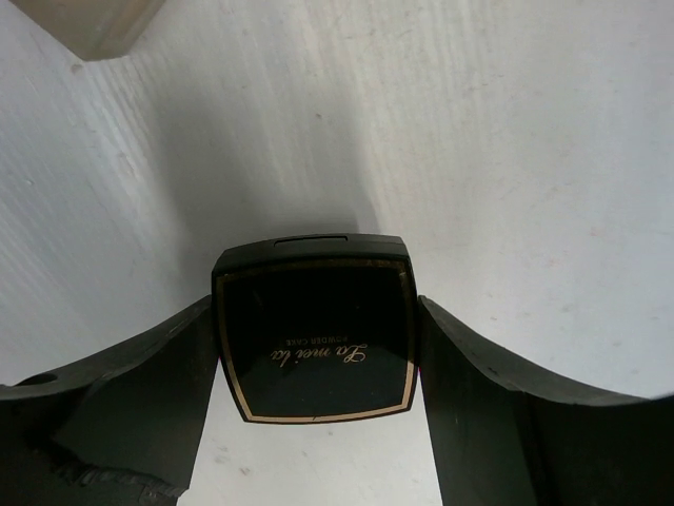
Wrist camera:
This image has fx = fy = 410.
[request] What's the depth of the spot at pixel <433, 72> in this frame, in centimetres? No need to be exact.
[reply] roughly 14 centimetres
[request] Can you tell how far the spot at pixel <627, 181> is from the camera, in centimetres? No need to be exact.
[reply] roughly 17 centimetres
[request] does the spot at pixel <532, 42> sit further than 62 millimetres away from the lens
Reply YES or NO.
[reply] YES
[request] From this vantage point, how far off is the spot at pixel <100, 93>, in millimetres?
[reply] roughly 121 millimetres
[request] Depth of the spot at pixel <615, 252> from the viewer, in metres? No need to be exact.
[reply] roughly 0.19 metres
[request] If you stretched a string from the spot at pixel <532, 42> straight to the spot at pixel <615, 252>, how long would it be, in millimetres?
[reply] roughly 107 millimetres
